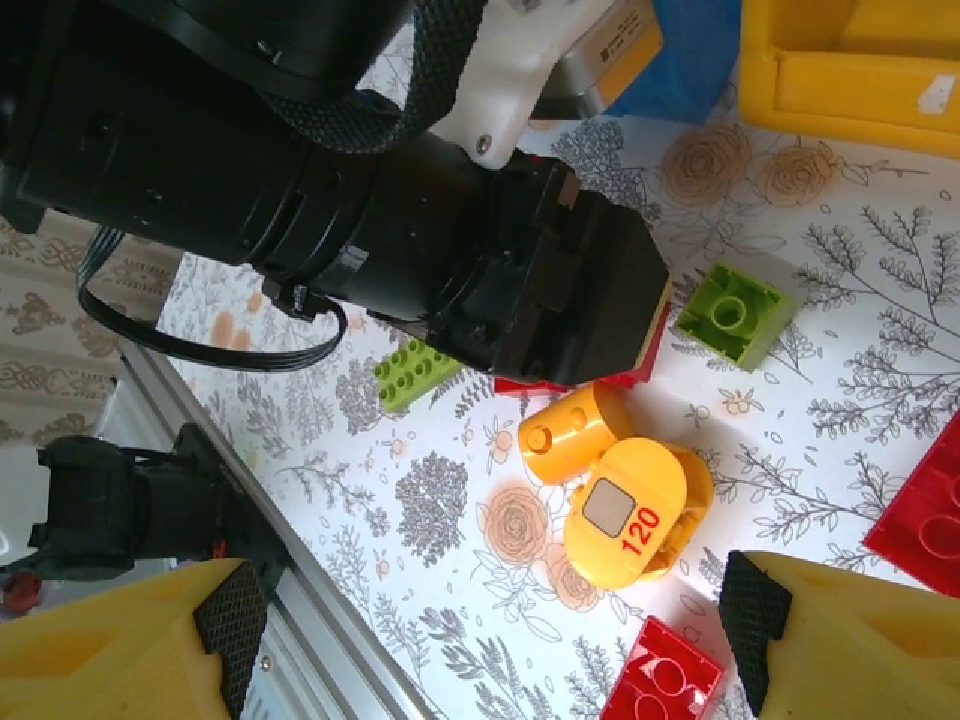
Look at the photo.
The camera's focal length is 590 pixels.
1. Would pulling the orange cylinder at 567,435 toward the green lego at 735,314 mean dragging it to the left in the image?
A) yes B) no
B
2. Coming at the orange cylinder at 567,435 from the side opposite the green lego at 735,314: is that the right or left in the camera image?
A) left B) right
A
